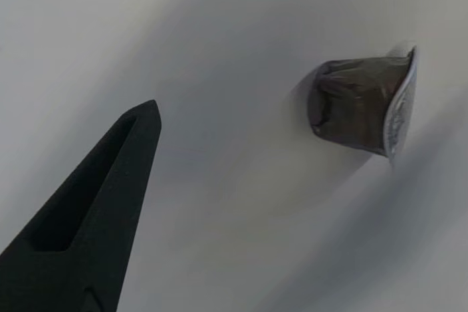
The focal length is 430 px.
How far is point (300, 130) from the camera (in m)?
0.14
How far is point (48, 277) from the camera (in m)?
0.07
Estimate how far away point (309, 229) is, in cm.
16.1
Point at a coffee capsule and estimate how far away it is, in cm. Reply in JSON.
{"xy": [359, 102], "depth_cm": 11.3}
